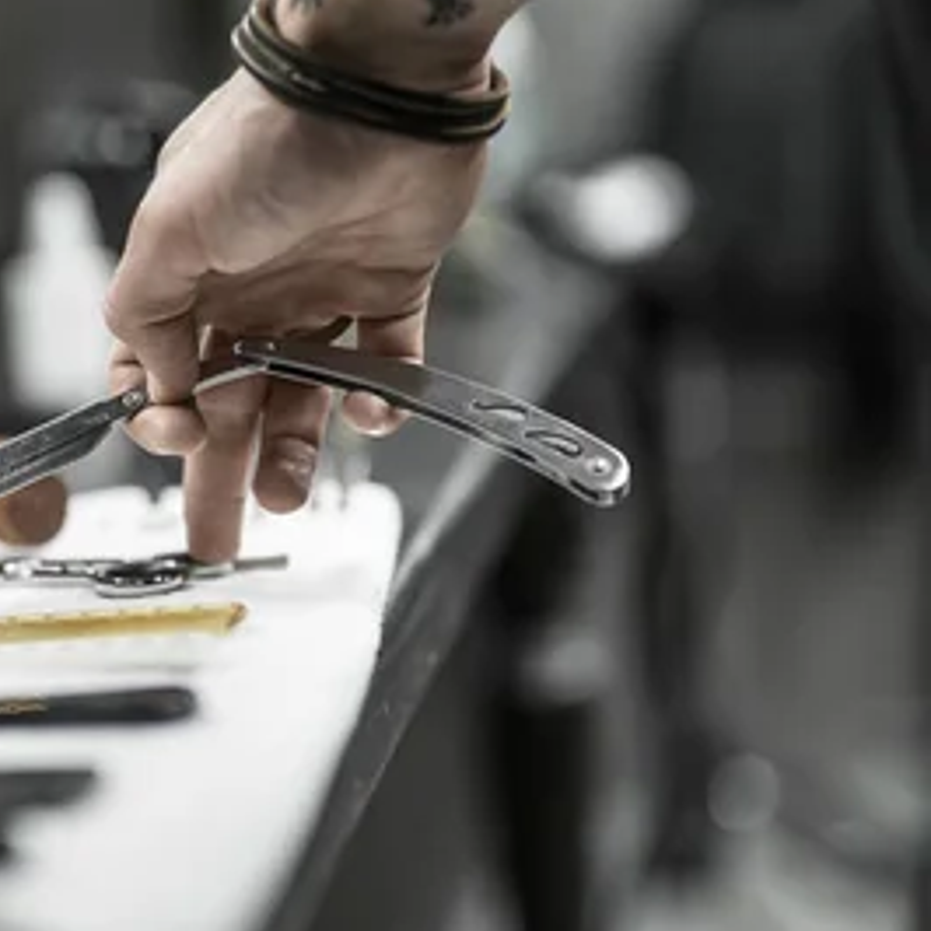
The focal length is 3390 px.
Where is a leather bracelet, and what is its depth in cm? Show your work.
Position in the image: (362, 92)
Opposite edges: (232, 43), (495, 131)
Size in pixels = √((495 − 232)² + (131 − 43)²) = 277 px
Actual size ≈ 7.0 cm
Distance = focal length × actual size / size in pixels = 3390 × 7.0 / 277 = 85.7 cm
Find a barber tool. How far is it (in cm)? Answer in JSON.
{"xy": [320, 369], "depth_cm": 87.2}
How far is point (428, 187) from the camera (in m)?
0.889
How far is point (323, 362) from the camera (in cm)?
87.4
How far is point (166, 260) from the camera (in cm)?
86.8
